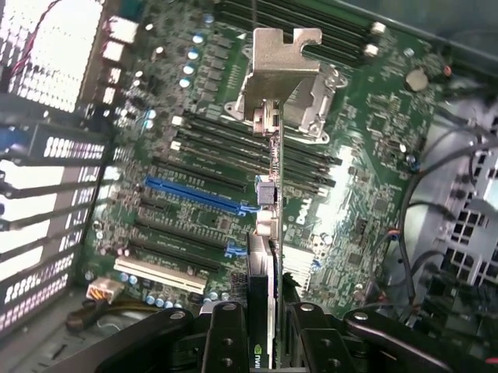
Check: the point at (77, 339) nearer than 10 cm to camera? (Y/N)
N

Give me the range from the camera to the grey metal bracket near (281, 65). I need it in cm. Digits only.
10.6

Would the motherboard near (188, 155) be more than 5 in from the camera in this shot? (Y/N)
Y

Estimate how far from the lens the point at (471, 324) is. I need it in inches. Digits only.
9.1

